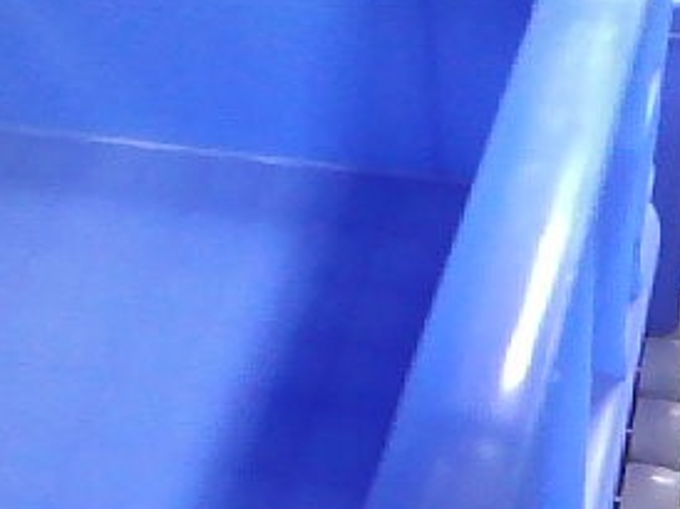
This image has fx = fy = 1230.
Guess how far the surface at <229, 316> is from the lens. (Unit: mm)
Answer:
Estimated at 344 mm.
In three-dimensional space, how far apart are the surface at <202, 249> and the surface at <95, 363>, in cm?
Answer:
5 cm or so.
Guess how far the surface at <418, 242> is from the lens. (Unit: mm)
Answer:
349 mm or so.
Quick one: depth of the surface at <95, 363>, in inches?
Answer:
About 13 in.
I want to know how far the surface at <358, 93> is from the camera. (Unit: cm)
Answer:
36 cm, roughly.
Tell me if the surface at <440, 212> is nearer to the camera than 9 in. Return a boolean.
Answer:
false
